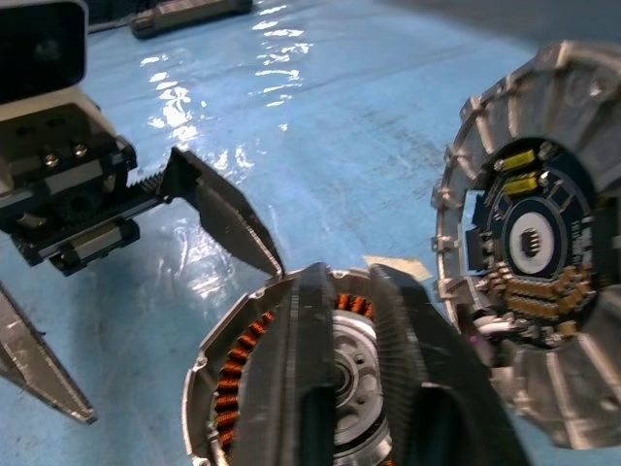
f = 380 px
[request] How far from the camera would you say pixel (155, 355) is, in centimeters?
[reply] 18.0 centimeters
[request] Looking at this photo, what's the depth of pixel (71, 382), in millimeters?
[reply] 110 millimeters
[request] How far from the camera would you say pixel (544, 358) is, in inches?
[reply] 3.5 inches
